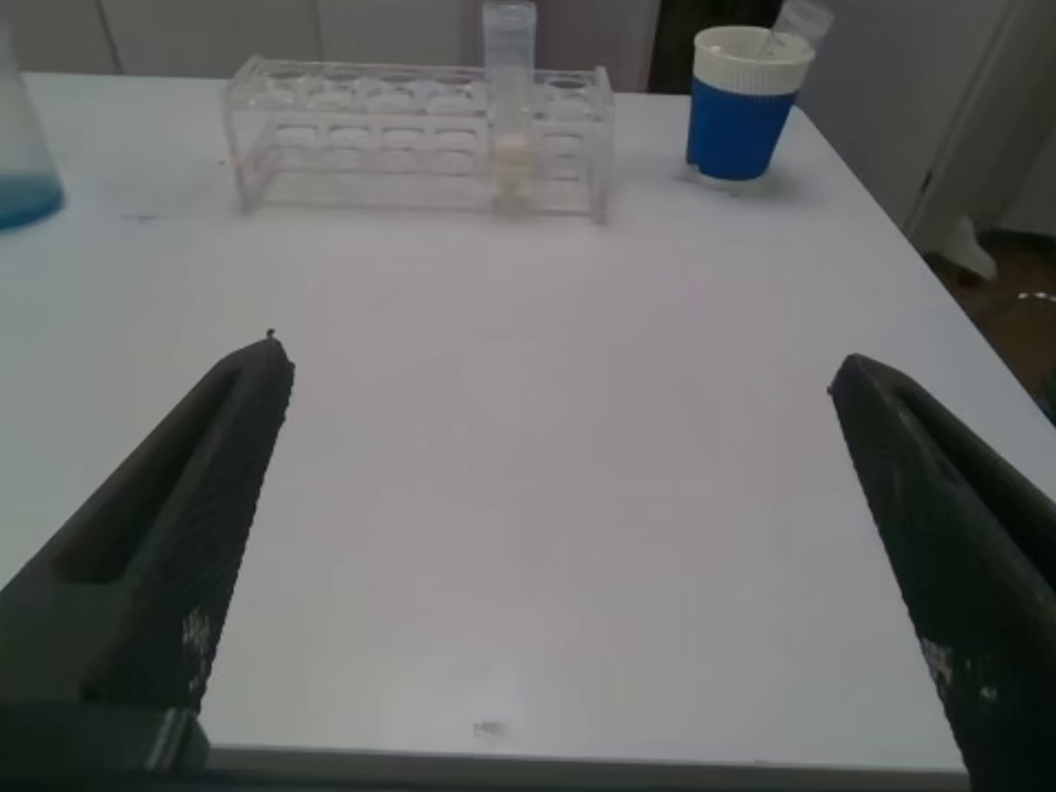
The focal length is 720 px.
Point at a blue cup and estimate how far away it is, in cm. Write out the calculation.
Pixel: (750, 62)
Edges: (692, 101), (789, 108)
Apparent size = sqrt((789 - 692)^2 + (108 - 101)^2) = 97 px
True size: about 6.3 cm
Depth = focal length * true size / apparent size = 720 * 6.3 / 97 = 46.8 cm
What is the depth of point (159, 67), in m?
1.329
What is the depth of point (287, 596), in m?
0.254
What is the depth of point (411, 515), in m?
0.283
